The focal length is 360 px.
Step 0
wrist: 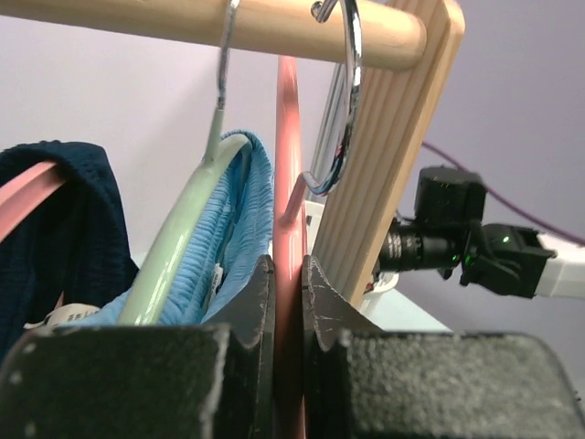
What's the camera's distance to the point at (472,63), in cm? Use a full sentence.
The estimated depth of the point at (472,63) from the camera is 77.0 cm.

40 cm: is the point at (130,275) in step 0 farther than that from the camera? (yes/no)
no

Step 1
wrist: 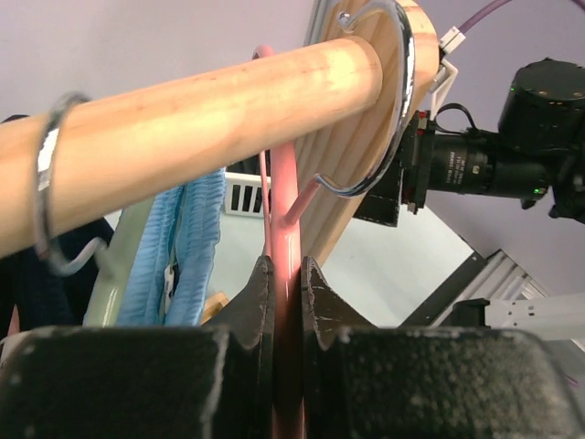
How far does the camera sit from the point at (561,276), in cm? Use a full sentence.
Relative to the camera, the point at (561,276) sits at a depth of 79.5 cm.

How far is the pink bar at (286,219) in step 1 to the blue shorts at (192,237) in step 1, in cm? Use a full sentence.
The distance separating the pink bar at (286,219) in step 1 and the blue shorts at (192,237) in step 1 is roughly 13.8 cm.

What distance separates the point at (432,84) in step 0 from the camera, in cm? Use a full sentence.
The point at (432,84) in step 0 is at a depth of 18.3 cm.

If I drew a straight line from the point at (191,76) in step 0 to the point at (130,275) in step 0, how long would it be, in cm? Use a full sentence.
Measured point to point, the point at (191,76) in step 0 and the point at (130,275) in step 0 are 64.6 cm apart.

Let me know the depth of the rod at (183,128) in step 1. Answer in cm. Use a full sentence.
The distance from the camera to the rod at (183,128) in step 1 is 8.9 cm.

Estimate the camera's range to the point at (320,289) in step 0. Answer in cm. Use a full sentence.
In camera coordinates, the point at (320,289) in step 0 has a depth of 10.6 cm.

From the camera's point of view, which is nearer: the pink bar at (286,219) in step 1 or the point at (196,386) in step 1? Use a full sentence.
Between the point at (196,386) in step 1 and the pink bar at (286,219) in step 1, the nearer to the camera turns out to be the point at (196,386) in step 1.

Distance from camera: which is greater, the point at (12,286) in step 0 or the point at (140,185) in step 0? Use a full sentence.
Of the point at (12,286) in step 0 and the point at (140,185) in step 0, the one farther from the camera is the point at (140,185) in step 0.

